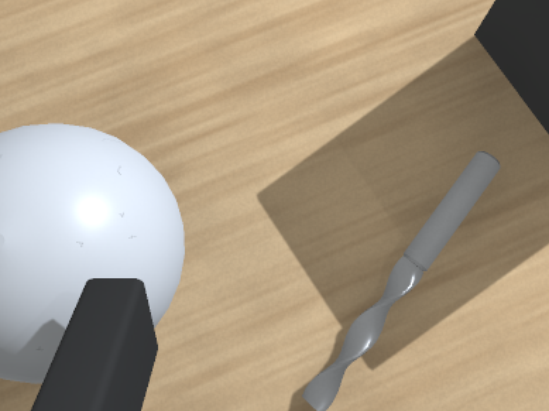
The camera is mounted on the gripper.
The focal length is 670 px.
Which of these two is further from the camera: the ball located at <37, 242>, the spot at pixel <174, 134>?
the spot at pixel <174, 134>
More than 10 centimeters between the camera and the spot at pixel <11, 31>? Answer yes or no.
yes
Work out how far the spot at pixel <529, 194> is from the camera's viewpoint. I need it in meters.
0.181 meters
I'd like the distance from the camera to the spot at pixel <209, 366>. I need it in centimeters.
18.1 centimeters
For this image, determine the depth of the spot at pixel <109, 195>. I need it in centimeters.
13.8 centimeters
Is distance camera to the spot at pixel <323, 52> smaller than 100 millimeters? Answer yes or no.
no
